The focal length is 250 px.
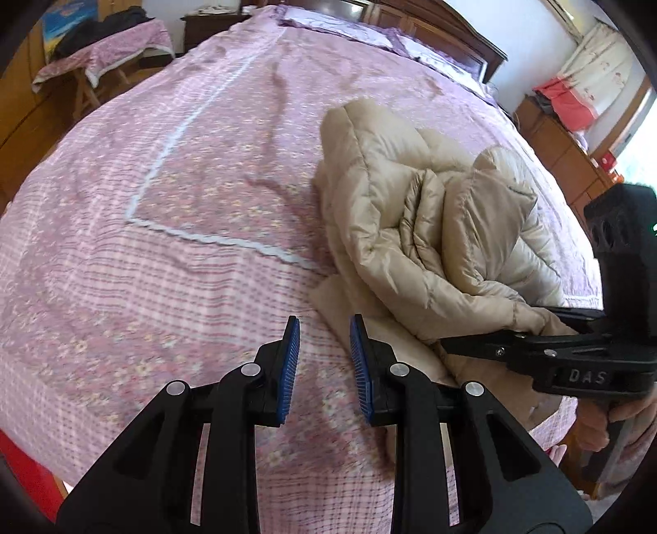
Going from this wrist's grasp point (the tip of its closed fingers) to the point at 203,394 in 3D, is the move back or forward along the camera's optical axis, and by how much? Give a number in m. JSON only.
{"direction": "back", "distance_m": 0.064}

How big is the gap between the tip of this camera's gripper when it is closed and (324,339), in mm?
37

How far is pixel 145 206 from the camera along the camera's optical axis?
6.88 inches

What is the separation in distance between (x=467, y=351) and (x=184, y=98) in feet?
1.48

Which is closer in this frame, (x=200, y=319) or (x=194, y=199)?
(x=200, y=319)

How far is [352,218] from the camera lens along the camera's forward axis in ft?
0.44

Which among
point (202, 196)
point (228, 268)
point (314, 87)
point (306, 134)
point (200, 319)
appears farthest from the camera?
point (314, 87)

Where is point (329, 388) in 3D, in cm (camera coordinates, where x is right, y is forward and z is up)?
(0.3, 14.6, -8.1)

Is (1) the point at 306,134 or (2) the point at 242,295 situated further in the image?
(1) the point at 306,134

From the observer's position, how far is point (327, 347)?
0.16m

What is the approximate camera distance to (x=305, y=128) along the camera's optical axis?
11.67 inches

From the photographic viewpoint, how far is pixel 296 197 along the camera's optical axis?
0.23m

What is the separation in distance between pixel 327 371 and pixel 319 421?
0.113 ft

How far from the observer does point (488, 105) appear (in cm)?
106.0

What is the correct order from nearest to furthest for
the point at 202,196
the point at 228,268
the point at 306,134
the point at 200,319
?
the point at 200,319 < the point at 228,268 < the point at 202,196 < the point at 306,134

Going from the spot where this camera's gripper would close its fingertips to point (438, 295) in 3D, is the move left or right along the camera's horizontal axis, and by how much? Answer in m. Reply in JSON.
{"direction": "right", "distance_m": 0.058}

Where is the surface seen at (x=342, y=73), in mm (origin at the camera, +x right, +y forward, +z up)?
(42, 497, 478)

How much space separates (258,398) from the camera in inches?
2.59

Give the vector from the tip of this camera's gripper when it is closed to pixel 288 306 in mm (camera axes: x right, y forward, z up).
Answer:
(-25, 39, 4)

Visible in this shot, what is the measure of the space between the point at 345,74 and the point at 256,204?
52.8cm

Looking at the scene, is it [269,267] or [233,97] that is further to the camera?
[233,97]

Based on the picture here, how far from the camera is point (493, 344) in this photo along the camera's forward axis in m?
0.11

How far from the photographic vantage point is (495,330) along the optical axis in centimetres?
11.2

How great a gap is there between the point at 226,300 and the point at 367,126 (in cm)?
15.2

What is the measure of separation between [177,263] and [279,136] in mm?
197

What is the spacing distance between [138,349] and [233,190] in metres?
0.16

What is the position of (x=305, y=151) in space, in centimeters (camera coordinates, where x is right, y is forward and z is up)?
(-2.3, 26.9, 12.8)
